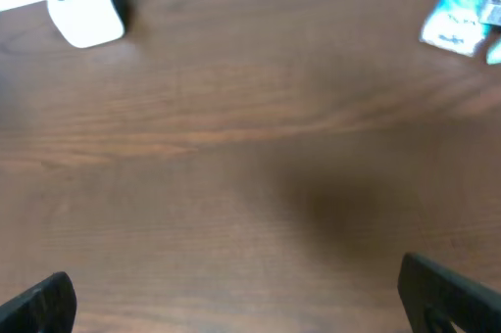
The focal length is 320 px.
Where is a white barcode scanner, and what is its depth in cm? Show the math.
Position in the image: (86, 19)
Edges: (55, 23), (123, 23)
Apparent size = 123 - 55 = 68 px
Physical size ≈ 9.2 cm
Distance = focal length · physical size / apparent size = 320 · 9.2 / 68 = 43.3 cm
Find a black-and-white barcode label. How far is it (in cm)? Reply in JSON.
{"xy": [500, 19], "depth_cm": 29.4}
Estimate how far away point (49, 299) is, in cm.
8.1
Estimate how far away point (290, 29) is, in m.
0.393
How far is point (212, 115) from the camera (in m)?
0.365
